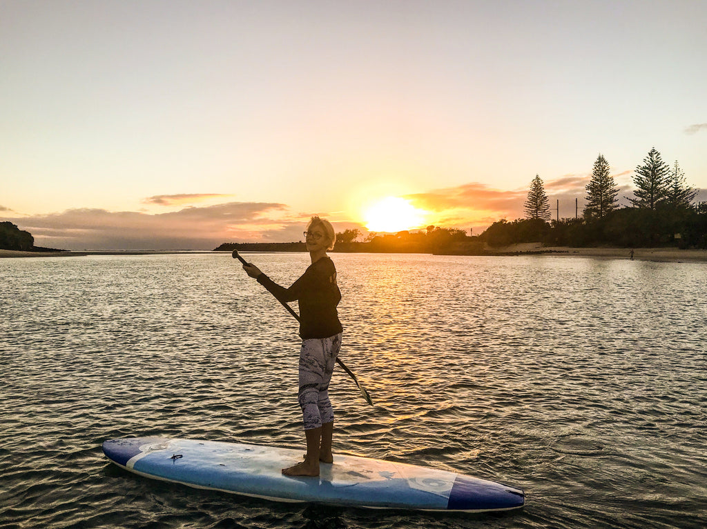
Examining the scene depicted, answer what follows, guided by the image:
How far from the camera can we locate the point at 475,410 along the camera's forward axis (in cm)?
1003

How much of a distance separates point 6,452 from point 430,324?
1776 centimetres

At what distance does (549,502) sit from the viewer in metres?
6.23

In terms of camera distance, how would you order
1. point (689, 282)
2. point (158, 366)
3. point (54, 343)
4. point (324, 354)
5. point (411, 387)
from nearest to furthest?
point (324, 354), point (411, 387), point (158, 366), point (54, 343), point (689, 282)

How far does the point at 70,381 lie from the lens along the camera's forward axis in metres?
12.4

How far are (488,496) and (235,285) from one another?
51134mm

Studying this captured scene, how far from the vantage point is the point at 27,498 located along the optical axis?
6398 millimetres

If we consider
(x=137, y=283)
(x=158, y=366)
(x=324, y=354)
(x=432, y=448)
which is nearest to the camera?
(x=324, y=354)

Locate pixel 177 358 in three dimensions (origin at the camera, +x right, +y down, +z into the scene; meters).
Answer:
(-5.75, 3.10, 15.29)

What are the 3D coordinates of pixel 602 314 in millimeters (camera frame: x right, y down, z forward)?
(13454, 2687, 25250)

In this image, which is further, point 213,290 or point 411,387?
point 213,290

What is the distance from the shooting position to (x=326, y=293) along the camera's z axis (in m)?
5.86

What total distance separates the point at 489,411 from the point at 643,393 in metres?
4.15

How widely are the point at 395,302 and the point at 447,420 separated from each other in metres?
24.4

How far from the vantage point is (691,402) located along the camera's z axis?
10.3 meters

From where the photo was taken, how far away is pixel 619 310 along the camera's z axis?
26.7 metres

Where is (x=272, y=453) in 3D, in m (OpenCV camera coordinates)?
(-1.24, 2.89, 7.14)

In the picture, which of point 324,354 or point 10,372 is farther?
point 10,372

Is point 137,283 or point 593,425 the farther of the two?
point 137,283

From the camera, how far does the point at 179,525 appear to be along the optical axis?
577cm

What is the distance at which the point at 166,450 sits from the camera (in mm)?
7270

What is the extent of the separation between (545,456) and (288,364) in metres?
8.69

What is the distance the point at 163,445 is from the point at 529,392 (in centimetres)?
823
